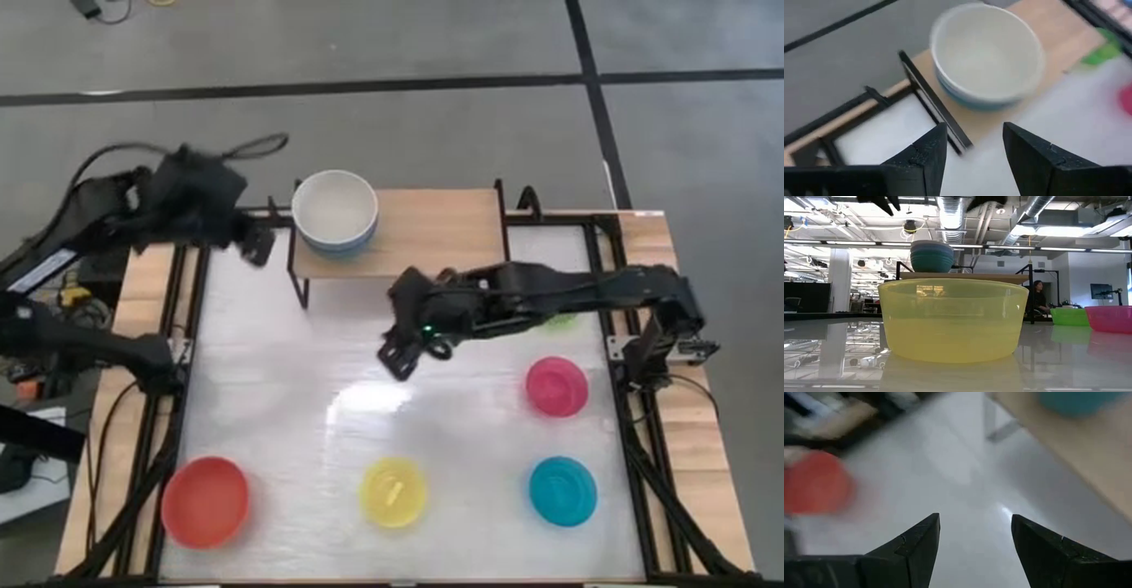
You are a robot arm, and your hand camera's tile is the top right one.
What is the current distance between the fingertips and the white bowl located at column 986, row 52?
0.183 m
